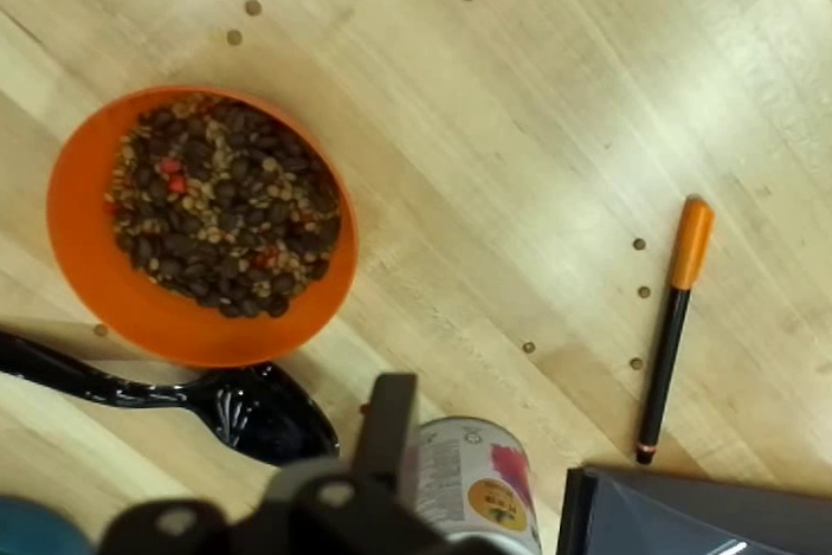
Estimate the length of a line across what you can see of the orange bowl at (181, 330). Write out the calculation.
Actual size ≈ 12.2 cm
Edges: (47, 226), (355, 226)
Size in the image = 355 − 47 = 308 px
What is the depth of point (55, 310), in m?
0.413
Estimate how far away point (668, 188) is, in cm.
39.8
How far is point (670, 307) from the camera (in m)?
0.416
